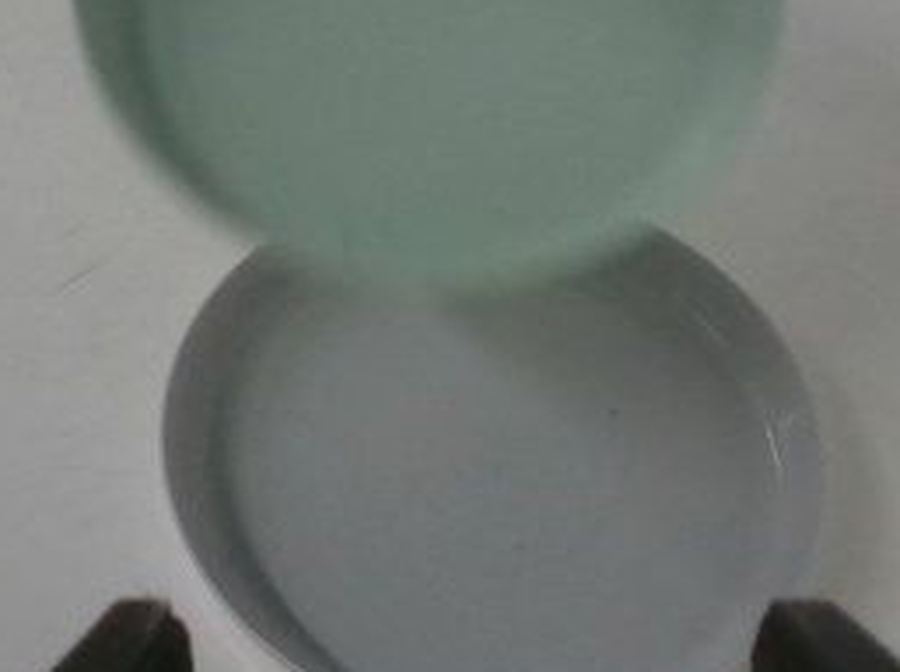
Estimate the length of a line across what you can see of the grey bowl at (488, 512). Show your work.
True size ~ 18.2 cm
Opposite edges: (174, 505), (826, 487)
Apparent size = sqrt((826 - 174)**2 + (505 - 487)**2) = 652 px
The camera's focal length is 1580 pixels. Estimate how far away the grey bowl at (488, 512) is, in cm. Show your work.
Depth = focal length * true size / apparent size = 1580 * 18.2 / 652 = 44.1 cm
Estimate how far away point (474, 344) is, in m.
0.483
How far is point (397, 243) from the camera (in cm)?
39.5
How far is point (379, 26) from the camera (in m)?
0.429
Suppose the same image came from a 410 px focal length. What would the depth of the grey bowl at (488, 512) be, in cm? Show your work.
Depth = focal length * true size / apparent size = 410 * 18.2 / 652 = 11.4 cm
